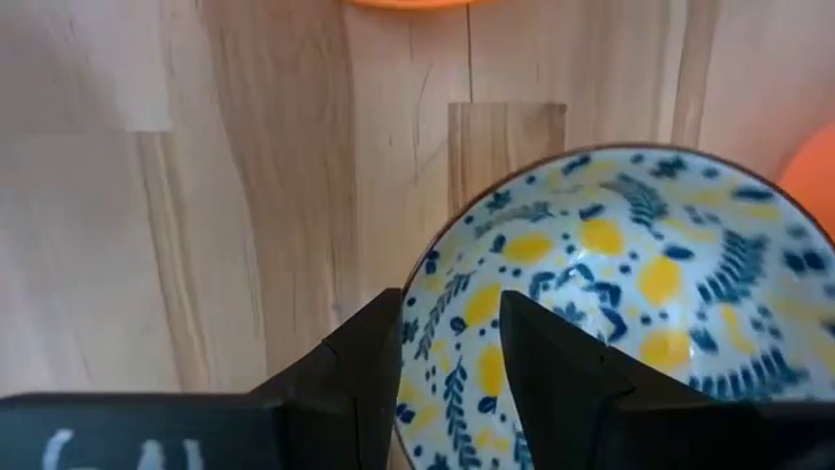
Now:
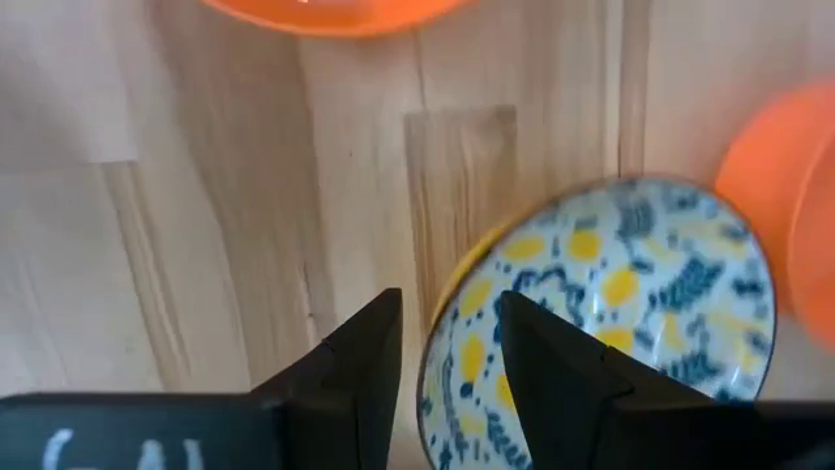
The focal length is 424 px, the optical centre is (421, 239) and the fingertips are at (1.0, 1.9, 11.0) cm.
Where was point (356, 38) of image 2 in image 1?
[406, 10]
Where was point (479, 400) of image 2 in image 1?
[504, 416]
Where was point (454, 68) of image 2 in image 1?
[505, 54]
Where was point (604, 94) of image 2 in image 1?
[659, 97]
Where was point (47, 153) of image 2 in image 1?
[81, 118]
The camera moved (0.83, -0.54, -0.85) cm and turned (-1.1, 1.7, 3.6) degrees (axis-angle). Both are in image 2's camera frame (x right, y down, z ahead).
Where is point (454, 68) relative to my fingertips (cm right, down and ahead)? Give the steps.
In image 1: (505, 54)
Lens distortion: small
Corrected for the turn = (505, 54) rotated by (1.1, -1.7, -3.6) degrees = (481, 41)
Disparity in x = 481 − 454 = 27 px
Pixels from centre = 481 − 421 = 60 px
Depth = (focal length × move right − pixels from centre × move ahead) / disparity = (424 × 0.83 − 60 × (-0.85)) / 27 = (351.92 − (-51)) / 27 = 402.92 / 27 = 14.9 cm
Right of the camera = (x − centre x) × depth / focal length = (454 − 421) × 14.9 / 424 = 1.2 cm
Down from the camera = (y − centre y) × depth / focal length = (68 − 239) × 14.9 / 424 = -6.0 cm
Offset = (right, down, depth) − fingertips = (1.2, -6.0, 14.9) − (1.0, 1.9, 11.0) = (0.2, -7.9, 3.9) cm
Between the fingers? no
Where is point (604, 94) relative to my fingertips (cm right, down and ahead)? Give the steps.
In image 1: (659, 97)
Lens distortion: small
Corrected for the turn = (659, 97) rotated by (1.1, -1.7, -3.6) degrees = (635, 76)
Disparity in x = 635 − 604 = 31 px
Pixels from centre = 635 − 421 = 214 px
Depth = (focal length × move right − pixels from centre × move ahead) / disparity = (424 × 0.83 − 214 × (-0.85)) / 31 = (351.92 − (-181.9)) / 31 = 533.82 / 31 = 17.2 cm
Right of the camera = (x − centre x) × depth / focal length = (604 − 421) × 17.2 / 424 = 7.4 cm
Down from the camera = (y − centre y) × depth / focal length = (94 − 239) × 17.2 / 424 = -5.9 cm
Offset = (right, down, depth) − fingertips = (7.4, -5.9, 17.2) − (1.0, 1.9, 11.0) = (6.4, -7.8, 6.2) cm
Between the fingers? no
